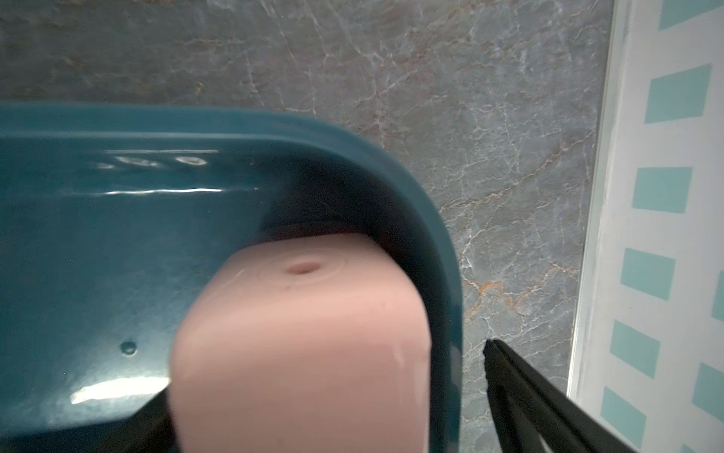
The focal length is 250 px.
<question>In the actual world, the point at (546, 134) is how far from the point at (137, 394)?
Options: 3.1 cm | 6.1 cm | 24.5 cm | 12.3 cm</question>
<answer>24.5 cm</answer>
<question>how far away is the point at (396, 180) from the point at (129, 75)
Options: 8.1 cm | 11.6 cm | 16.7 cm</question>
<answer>11.6 cm</answer>
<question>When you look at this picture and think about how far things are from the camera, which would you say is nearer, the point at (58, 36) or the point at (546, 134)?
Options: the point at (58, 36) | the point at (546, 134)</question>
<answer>the point at (58, 36)</answer>
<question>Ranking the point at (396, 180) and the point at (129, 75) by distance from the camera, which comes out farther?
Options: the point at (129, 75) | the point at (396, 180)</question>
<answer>the point at (129, 75)</answer>
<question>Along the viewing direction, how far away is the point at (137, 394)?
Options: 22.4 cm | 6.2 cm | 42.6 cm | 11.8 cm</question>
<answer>11.8 cm</answer>
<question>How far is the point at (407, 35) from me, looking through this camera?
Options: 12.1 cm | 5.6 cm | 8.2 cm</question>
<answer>12.1 cm</answer>
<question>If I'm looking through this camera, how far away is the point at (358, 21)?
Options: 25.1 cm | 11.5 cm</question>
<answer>11.5 cm</answer>
